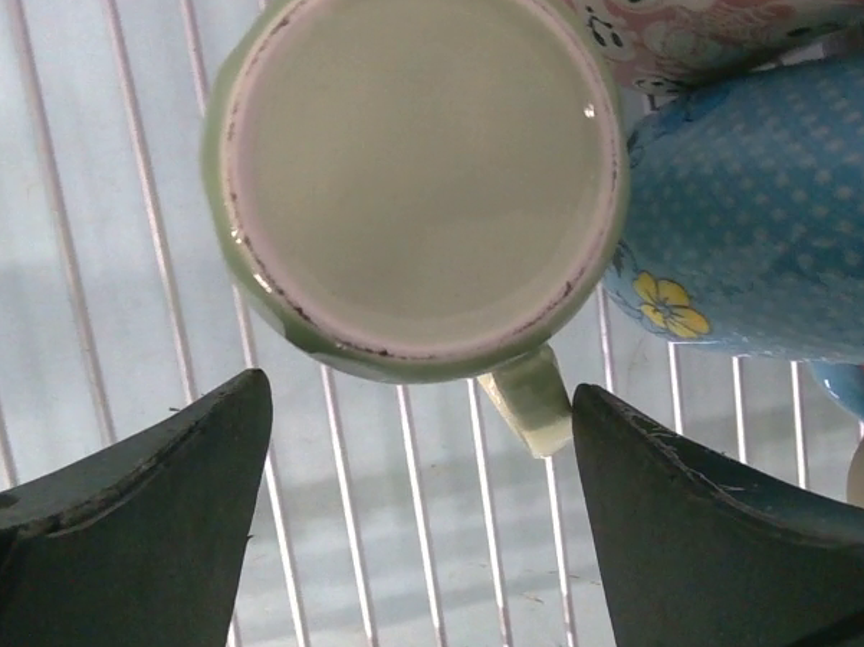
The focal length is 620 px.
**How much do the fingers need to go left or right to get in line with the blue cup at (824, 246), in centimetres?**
Right by 7.9 cm.

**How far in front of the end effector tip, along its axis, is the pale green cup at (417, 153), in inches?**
0.6 in.

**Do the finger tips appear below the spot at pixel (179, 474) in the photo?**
No.

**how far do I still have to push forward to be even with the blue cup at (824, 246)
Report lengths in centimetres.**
0.5 cm.

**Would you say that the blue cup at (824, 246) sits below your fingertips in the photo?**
No.

